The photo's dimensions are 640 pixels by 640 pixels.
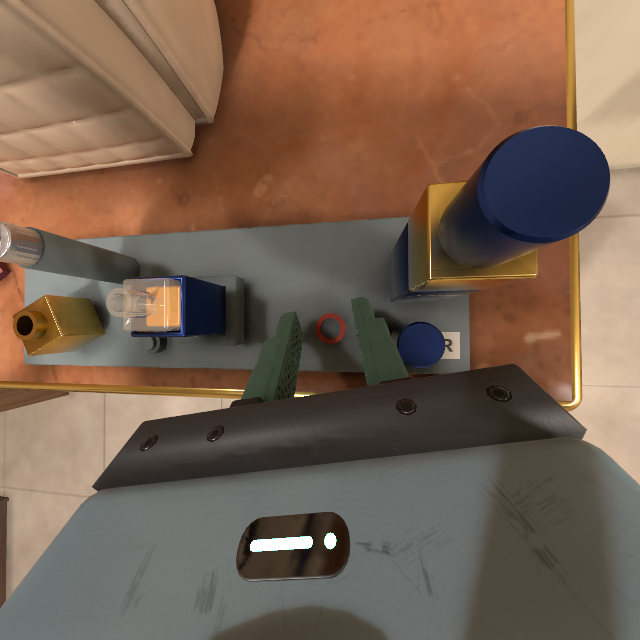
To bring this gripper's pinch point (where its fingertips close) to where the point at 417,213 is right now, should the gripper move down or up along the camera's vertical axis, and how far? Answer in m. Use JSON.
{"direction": "up", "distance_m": 0.041}

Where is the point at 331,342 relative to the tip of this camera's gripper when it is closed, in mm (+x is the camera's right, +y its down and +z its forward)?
(4, 17, 12)

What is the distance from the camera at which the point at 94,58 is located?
122mm

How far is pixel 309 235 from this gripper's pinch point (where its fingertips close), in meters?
0.07

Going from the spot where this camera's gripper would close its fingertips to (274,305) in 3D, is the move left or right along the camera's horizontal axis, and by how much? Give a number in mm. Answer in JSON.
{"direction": "left", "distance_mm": 38}

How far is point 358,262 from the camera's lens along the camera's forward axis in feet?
0.55

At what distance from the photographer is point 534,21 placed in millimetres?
163

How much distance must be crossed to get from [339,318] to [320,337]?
1.9cm

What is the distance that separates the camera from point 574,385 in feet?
0.52

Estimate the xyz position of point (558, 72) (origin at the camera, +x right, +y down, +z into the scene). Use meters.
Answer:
(0.165, -0.171, 0.161)

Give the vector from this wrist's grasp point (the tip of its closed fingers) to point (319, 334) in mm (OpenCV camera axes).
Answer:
(-4, 12, 13)

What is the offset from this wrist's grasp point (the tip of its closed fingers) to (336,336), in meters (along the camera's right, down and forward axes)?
(0.008, 0.013, 0.016)

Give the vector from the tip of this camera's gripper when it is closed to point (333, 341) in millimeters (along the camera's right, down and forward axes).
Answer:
(5, 16, 12)

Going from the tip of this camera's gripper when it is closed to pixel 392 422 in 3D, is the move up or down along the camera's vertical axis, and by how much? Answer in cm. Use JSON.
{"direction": "down", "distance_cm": 2.5}

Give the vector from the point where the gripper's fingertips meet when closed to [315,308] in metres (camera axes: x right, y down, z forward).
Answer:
(-0.007, -0.007, 0.018)

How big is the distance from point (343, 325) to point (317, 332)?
19 mm

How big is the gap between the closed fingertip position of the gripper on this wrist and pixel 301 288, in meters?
0.04

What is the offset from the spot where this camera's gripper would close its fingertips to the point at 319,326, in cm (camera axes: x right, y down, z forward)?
(-0.4, 0.6, 1.3)

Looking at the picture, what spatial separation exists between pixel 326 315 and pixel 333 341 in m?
0.02

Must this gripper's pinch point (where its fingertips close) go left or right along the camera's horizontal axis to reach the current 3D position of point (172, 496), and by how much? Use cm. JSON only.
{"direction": "left", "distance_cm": 3.6}
